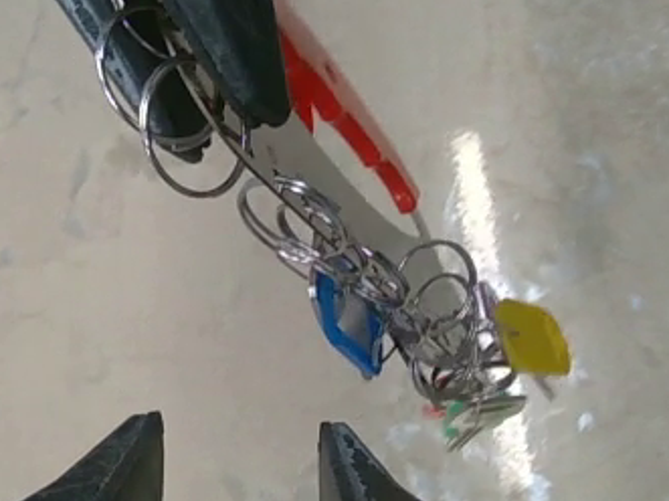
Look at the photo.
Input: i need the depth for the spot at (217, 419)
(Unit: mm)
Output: About 522 mm
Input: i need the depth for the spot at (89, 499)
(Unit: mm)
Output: About 97 mm
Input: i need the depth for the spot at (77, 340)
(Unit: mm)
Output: About 579 mm
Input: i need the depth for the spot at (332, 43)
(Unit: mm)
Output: About 548 mm
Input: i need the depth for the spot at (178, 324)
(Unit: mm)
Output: About 549 mm
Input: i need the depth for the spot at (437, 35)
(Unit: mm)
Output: About 521 mm
